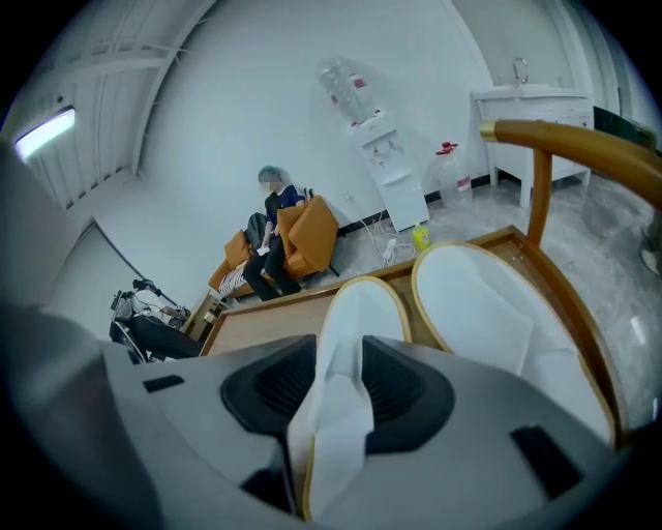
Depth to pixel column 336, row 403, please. 12.1 cm
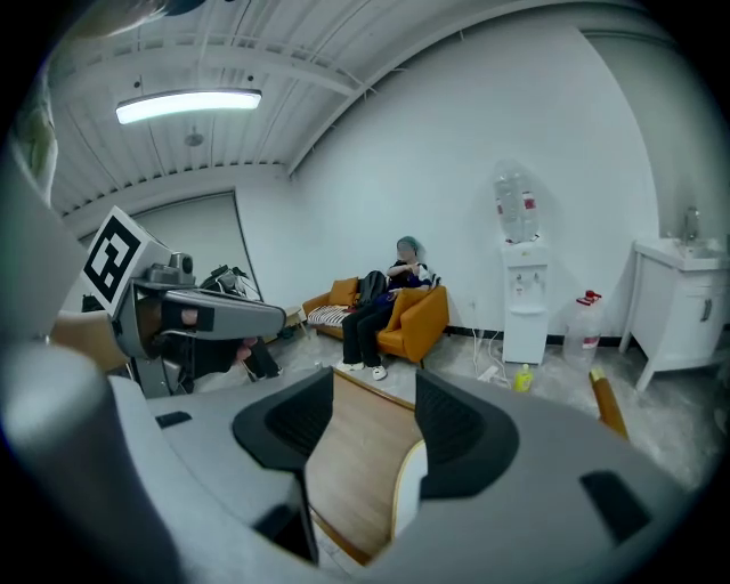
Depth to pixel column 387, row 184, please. 157.0 cm
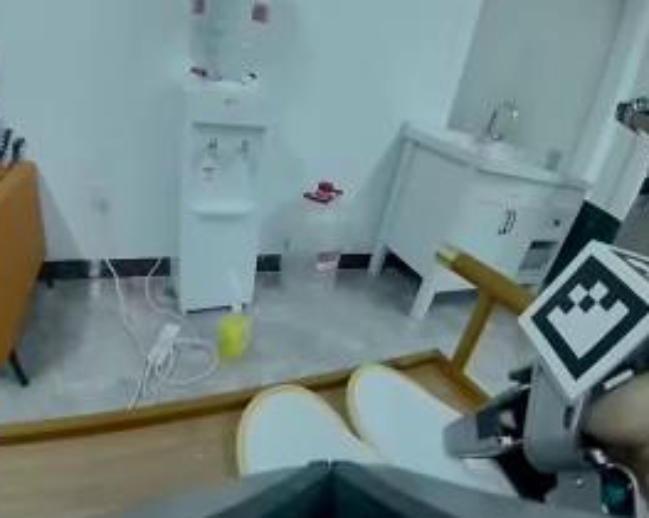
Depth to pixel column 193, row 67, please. 112.0 cm
